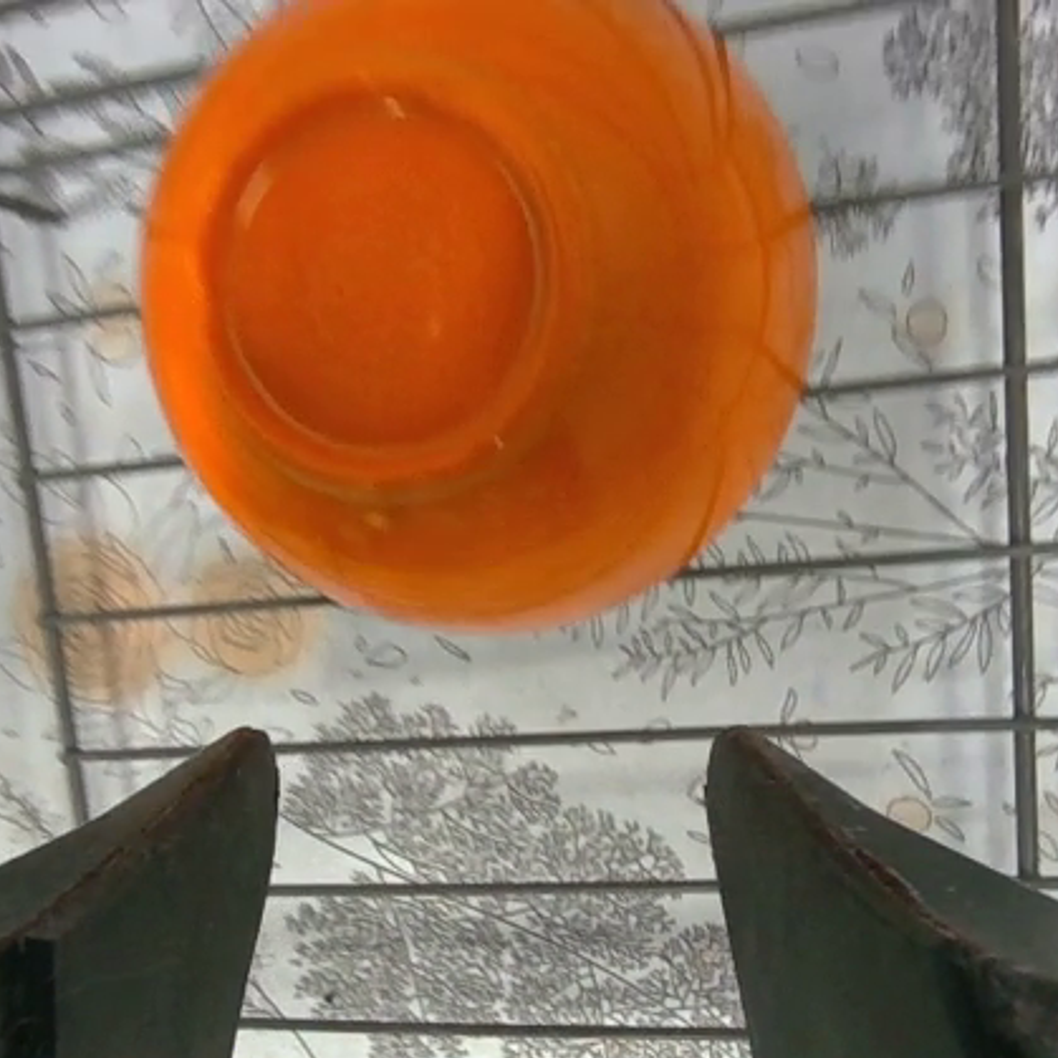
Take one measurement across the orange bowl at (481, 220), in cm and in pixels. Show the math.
True span ≈ 10.1 cm
Opposite edges: (145, 315), (811, 315)
Apparent span = 811 - 145 = 666 px
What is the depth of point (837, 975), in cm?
9.2
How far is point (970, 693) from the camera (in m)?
0.213
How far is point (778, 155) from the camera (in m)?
0.162
